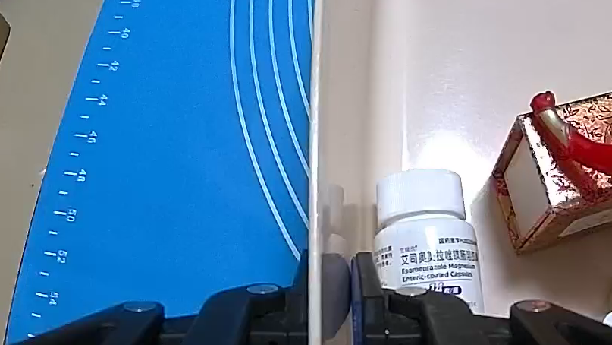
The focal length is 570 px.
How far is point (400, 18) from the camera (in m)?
0.266
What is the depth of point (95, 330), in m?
0.080
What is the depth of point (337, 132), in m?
0.149
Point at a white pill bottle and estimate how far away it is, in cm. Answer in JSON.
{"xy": [424, 244], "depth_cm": 18.7}
